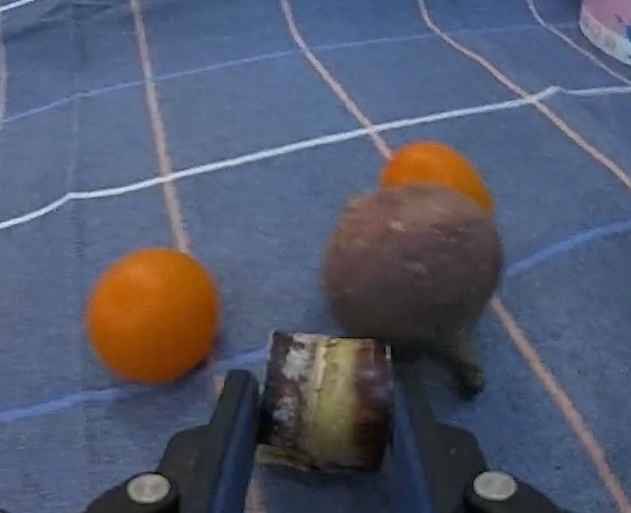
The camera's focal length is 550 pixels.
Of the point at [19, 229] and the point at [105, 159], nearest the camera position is the point at [19, 229].
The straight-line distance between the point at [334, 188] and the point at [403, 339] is 9 centimeters.
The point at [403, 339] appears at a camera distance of 13 centimeters.
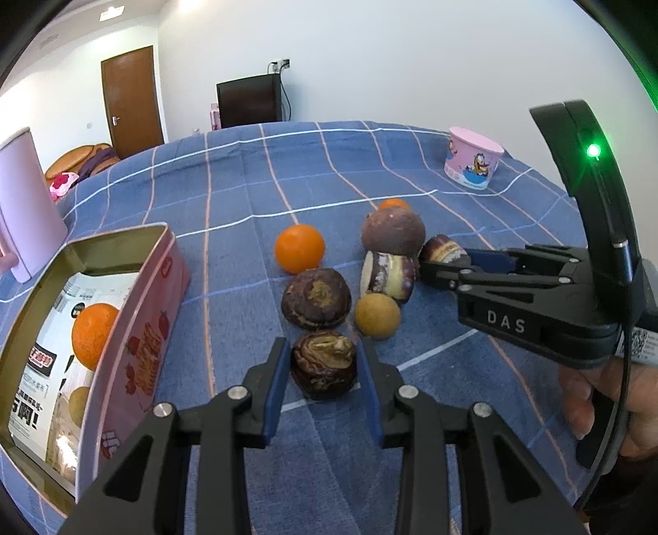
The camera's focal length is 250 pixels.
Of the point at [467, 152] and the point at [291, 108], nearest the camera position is the point at [467, 152].
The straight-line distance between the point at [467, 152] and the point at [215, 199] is 37 centimeters.
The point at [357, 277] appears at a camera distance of 19 centimeters.
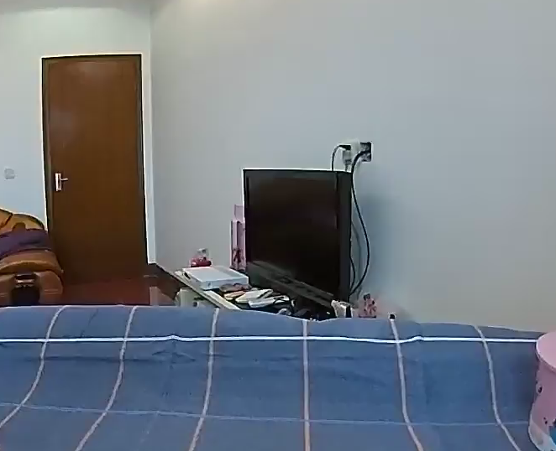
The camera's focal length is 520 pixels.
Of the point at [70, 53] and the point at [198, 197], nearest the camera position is the point at [198, 197].
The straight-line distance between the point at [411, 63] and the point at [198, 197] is 211 centimeters.
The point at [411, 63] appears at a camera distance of 158 centimeters.
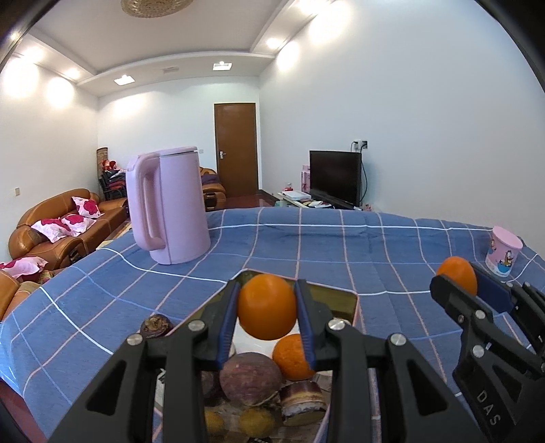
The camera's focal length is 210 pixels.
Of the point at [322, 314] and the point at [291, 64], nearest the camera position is the point at [322, 314].
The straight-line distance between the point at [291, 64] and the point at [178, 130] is 249 centimeters.
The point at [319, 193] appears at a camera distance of 205 centimeters.
